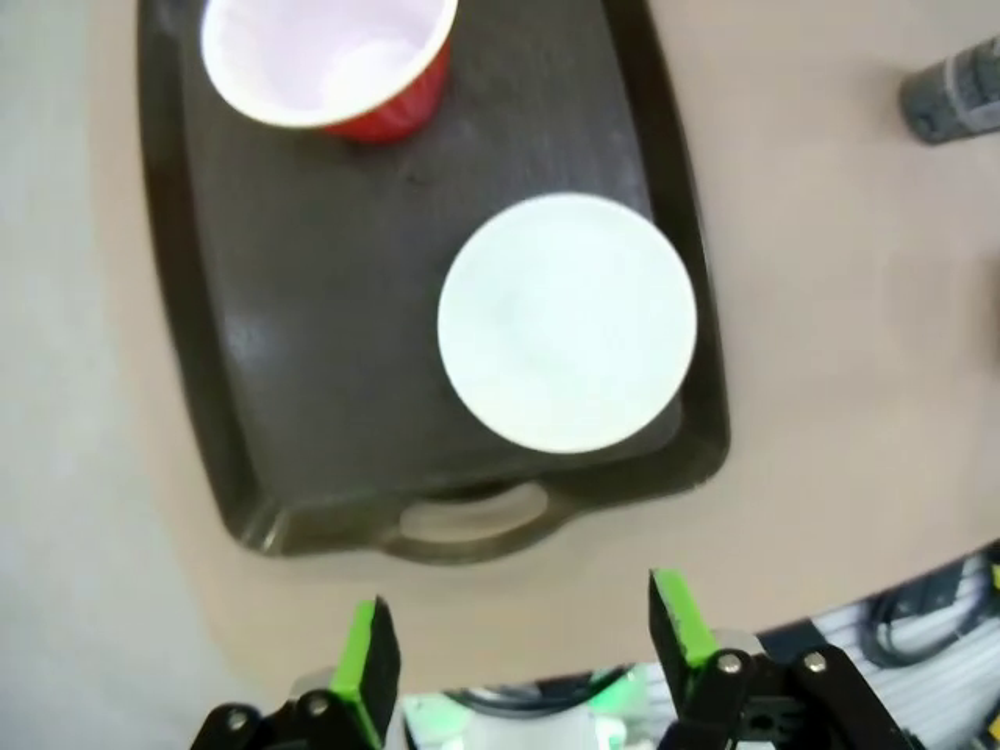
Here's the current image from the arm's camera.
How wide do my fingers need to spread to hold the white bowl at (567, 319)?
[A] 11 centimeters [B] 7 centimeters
[A] 11 centimeters
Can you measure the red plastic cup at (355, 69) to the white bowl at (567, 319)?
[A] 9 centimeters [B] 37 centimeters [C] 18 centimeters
[C] 18 centimeters
